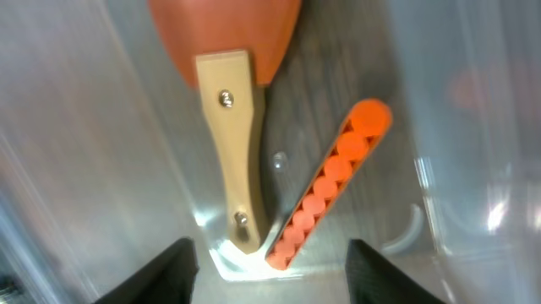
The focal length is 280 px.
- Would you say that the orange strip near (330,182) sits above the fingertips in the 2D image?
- Yes.
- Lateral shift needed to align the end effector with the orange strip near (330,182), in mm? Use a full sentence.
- The side offset from the fingertips to the orange strip near (330,182) works out to 33 millimeters to the right.
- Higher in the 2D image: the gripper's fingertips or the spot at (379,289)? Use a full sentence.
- In the 2D image, the gripper's fingertips appear higher than the spot at (379,289).
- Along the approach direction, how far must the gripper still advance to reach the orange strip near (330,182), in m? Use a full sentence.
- Measured along the approach axis, the fingertips are short of the orange strip near (330,182) by 0.057 meters.
